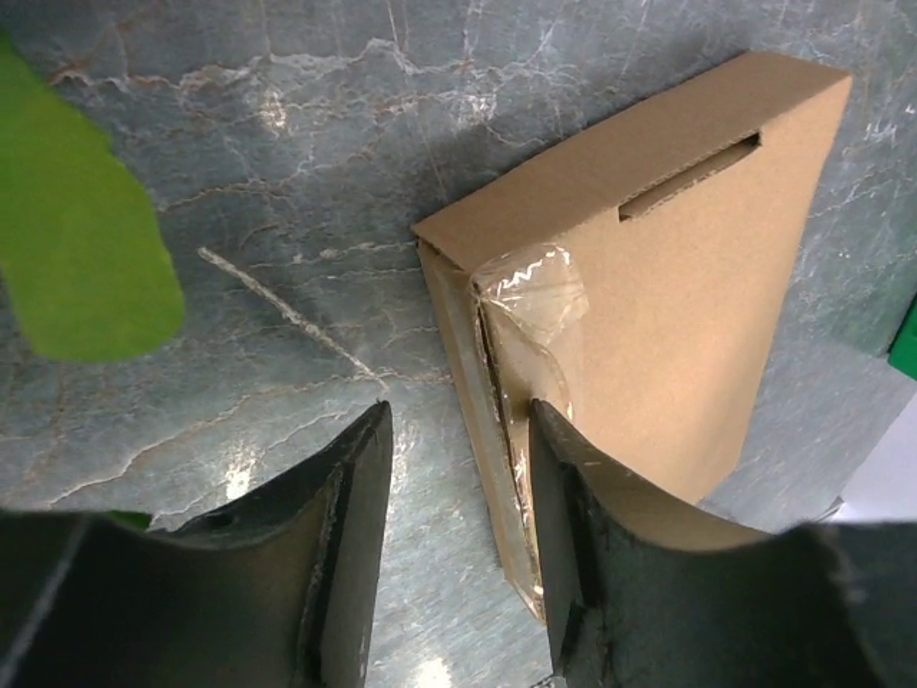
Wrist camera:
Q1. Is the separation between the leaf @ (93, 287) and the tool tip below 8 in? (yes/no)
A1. yes

